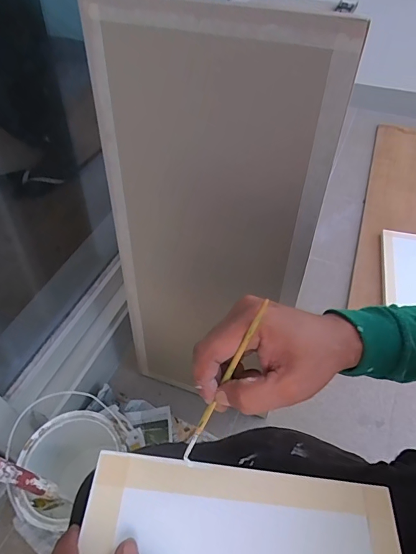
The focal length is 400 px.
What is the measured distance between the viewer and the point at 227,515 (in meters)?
0.33

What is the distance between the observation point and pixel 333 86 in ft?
1.26

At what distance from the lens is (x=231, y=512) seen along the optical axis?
0.33m

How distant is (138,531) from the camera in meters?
0.31

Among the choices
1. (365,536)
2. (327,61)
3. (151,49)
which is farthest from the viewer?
(151,49)

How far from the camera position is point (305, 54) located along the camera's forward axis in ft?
1.23

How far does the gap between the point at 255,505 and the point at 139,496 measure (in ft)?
0.32

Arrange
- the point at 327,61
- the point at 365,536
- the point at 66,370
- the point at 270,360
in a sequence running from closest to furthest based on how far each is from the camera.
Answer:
the point at 270,360 → the point at 365,536 → the point at 327,61 → the point at 66,370

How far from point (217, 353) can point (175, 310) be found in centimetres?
43.3

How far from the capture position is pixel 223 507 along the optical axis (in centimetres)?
33.0

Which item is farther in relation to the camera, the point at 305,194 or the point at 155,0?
the point at 305,194

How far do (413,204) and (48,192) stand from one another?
1.14 meters

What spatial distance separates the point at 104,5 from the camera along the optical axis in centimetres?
41.5

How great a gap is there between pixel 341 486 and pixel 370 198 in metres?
1.05

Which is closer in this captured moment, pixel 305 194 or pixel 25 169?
pixel 305 194

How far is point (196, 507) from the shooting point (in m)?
0.33

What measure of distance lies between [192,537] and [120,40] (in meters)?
0.49

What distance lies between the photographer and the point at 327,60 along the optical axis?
0.37 meters

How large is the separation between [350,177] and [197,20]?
113.8cm

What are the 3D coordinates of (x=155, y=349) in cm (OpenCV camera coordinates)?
(-10.7, 14.7, 80.1)

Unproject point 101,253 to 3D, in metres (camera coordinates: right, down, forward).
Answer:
(-0.307, -0.066, 1.146)

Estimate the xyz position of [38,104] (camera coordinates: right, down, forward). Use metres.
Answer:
(-0.428, -0.434, 1.003)

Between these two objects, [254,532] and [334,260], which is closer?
[254,532]
